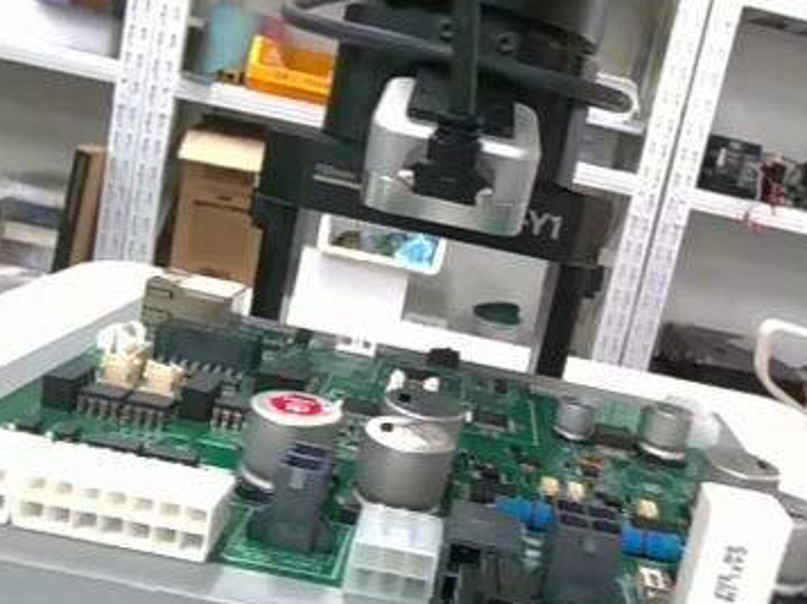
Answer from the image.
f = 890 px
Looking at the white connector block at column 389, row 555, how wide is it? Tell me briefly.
Best guess: 1.5 cm.
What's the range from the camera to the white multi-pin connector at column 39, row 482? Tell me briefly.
Roughly 14.5 cm.
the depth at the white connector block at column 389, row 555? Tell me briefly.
That's 14.8 cm.
